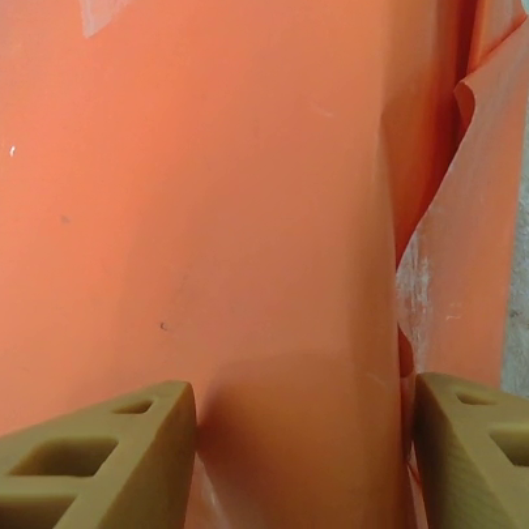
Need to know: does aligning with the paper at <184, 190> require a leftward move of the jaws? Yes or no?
yes
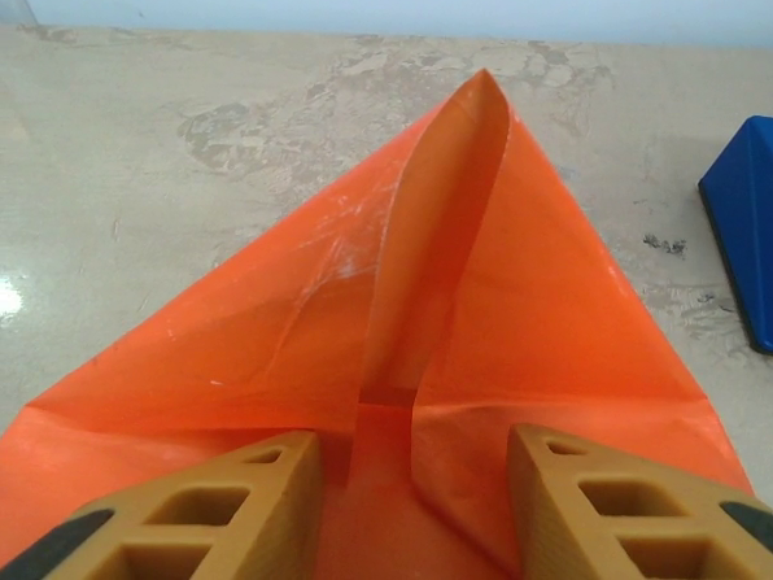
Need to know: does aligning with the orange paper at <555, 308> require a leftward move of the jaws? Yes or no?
no
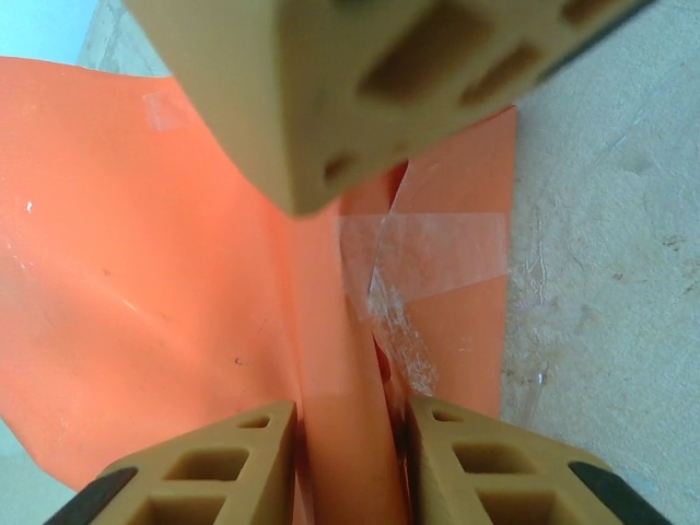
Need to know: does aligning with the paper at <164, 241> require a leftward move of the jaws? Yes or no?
yes
